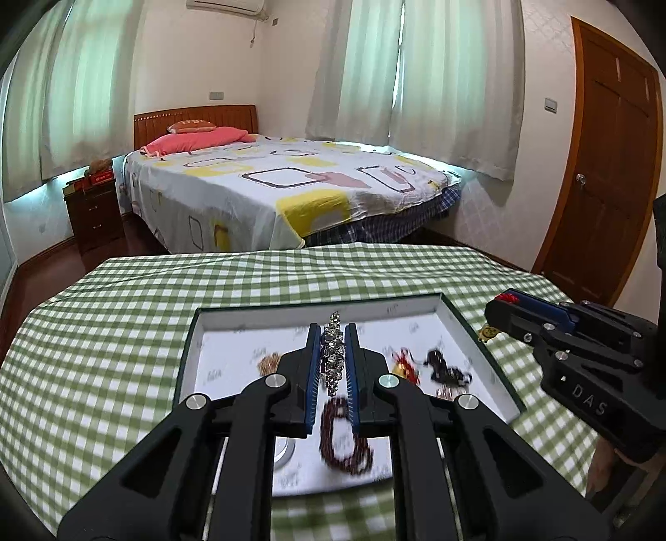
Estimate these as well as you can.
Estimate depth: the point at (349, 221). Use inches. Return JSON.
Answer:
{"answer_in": 26.2}
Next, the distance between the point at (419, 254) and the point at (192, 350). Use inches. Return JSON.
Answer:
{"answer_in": 19.3}
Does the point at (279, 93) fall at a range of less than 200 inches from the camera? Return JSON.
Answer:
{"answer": true}
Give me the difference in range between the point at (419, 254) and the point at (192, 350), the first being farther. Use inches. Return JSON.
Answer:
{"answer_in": 12.7}
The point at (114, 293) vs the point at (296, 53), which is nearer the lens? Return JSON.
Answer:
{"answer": "point at (114, 293)"}
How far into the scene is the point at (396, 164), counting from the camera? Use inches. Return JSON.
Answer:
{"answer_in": 51.0}
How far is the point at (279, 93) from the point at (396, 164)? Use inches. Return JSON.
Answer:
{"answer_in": 67.9}
